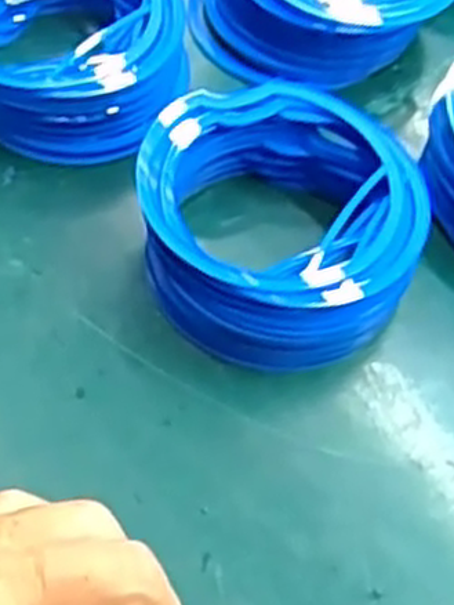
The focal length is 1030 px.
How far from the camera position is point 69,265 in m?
0.380

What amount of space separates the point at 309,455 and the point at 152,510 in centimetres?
5.6

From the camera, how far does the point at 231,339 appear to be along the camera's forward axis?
35.9 cm

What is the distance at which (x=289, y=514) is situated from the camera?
1.102ft

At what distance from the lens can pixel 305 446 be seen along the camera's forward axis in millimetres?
351

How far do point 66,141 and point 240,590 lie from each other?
7.37 inches

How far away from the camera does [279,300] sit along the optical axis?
348mm

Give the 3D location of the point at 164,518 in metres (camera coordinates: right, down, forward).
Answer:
(-0.020, 0.069, 0.333)

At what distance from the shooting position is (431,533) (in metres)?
0.338

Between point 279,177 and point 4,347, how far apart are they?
0.127 metres

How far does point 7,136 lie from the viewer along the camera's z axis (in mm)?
404

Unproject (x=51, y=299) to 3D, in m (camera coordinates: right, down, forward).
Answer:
(-0.064, -0.001, 0.372)

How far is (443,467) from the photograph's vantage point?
1.154 feet

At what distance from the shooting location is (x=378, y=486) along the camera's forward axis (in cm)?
34.4

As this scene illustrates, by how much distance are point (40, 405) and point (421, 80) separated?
225mm

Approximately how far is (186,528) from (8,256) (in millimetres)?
122

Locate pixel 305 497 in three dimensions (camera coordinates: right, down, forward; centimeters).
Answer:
(2.5, 6.3, 34.0)

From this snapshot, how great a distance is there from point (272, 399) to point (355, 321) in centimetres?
4.0
